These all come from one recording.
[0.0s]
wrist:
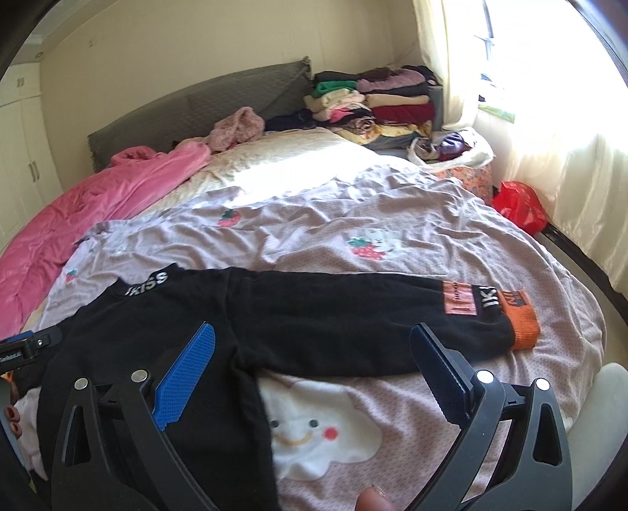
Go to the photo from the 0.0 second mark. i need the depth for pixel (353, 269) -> 1ft
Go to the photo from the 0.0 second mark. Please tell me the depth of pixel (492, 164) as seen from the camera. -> 4ft
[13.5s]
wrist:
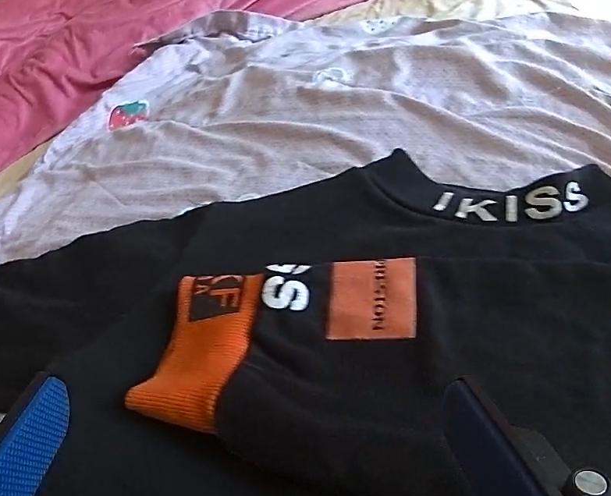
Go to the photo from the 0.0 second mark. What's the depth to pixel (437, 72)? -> 4ft
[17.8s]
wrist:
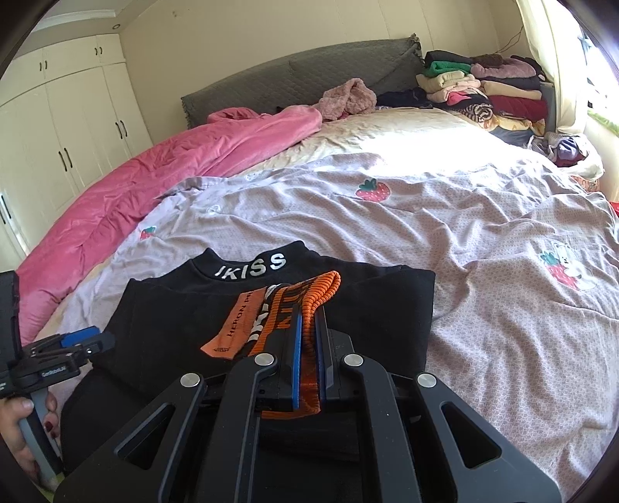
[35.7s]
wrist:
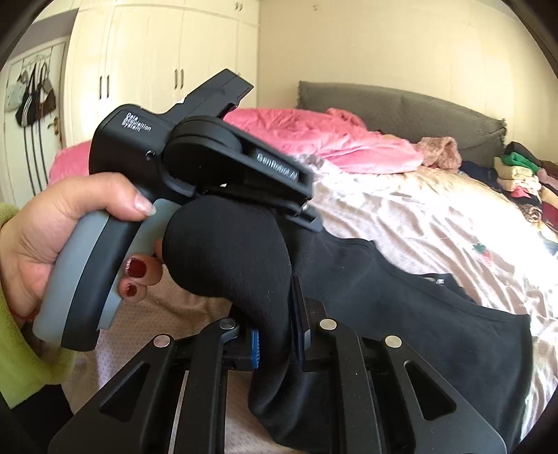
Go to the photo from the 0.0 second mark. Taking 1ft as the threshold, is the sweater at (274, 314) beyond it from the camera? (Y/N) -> N
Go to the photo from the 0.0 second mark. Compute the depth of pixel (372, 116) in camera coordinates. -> 5ft
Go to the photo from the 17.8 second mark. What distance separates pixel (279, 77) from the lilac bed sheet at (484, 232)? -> 6ft
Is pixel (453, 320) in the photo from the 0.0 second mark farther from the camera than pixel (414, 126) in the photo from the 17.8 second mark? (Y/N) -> N
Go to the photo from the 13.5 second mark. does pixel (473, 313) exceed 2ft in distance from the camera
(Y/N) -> N
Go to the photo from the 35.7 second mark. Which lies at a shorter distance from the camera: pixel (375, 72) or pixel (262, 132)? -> pixel (262, 132)
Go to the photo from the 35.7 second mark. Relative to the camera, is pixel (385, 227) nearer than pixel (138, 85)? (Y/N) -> Y
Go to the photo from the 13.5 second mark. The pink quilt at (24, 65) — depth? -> 2ft
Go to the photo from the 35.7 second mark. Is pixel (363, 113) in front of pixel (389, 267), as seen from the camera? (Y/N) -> N
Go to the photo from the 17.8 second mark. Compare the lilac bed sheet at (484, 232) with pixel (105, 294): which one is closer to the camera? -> the lilac bed sheet at (484, 232)
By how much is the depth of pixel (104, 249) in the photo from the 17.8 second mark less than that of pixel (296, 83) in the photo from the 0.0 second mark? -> 3ft
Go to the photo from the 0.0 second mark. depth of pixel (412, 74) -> 4ft
